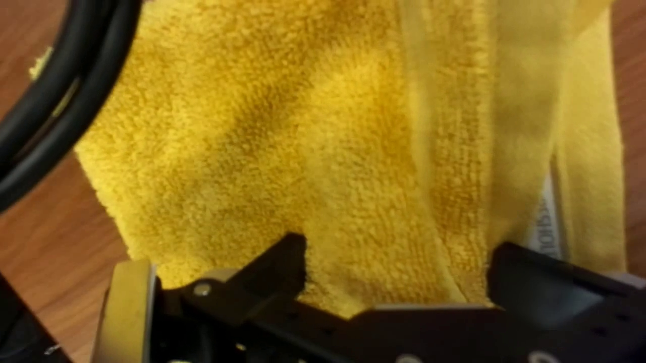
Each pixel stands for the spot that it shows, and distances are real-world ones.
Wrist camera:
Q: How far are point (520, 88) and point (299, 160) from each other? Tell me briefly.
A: ~0.080 meters
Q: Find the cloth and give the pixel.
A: (303, 151)
